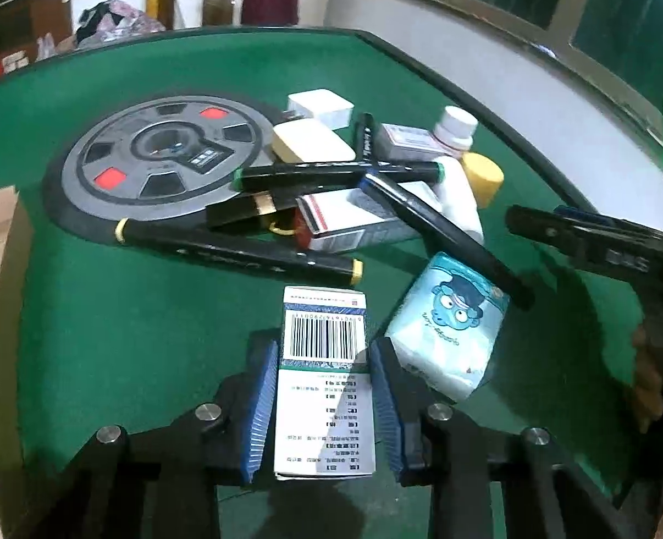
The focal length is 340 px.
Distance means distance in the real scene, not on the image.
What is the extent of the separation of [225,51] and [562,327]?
55.9cm

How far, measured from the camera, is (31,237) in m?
0.17

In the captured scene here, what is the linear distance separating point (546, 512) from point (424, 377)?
0.12 meters

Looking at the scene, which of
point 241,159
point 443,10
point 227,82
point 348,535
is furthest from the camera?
point 443,10

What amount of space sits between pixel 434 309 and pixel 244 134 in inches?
8.75

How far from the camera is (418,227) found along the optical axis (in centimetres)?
21.5

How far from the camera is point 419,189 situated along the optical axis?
0.23 metres

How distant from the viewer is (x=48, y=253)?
169 mm

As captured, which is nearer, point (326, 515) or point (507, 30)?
point (326, 515)

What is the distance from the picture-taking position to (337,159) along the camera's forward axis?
25.1 cm

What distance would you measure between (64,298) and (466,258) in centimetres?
25.3

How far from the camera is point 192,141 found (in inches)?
10.38

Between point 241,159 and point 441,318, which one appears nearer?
point 441,318

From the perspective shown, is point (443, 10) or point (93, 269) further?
point (443, 10)

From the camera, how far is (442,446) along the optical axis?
0.223ft

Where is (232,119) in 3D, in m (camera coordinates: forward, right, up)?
(0.295, -0.095, 0.145)

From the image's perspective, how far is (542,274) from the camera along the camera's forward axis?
24.6 centimetres

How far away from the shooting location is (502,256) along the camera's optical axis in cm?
24.9

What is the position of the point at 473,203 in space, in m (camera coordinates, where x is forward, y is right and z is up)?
(0.238, 0.107, 0.050)

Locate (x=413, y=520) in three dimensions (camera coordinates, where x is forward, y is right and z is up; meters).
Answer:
(0.125, 0.040, -0.119)

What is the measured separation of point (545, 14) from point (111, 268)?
1.51 m

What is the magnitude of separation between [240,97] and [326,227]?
0.779 feet

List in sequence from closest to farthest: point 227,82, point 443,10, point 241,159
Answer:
1. point 241,159
2. point 227,82
3. point 443,10
